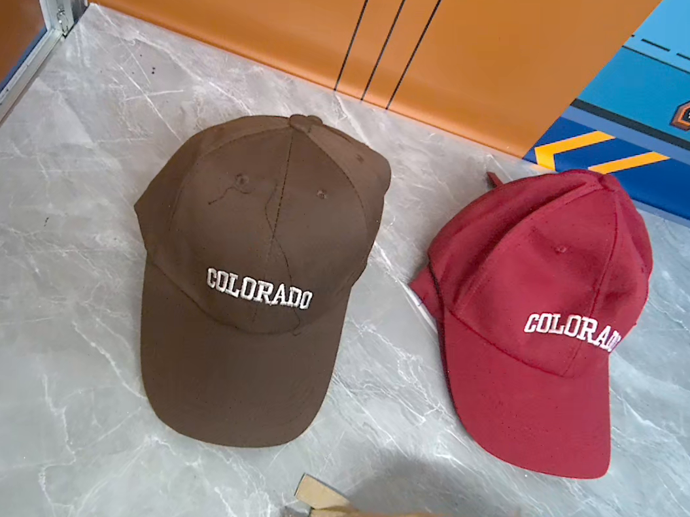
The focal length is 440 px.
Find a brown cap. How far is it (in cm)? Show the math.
Position in the image: (259, 209)
Edges: (187, 435), (288, 117)
Span in pixels = √((288 - 187)² + (435 - 117)²) = 334 px
Actual span ≈ 22.2 cm
Distance from the camera = focal length · actual span / span in pixels = 440 · 22.2 / 334 = 29.2 cm
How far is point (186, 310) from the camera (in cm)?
32.9
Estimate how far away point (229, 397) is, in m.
0.315
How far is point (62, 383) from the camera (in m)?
0.324
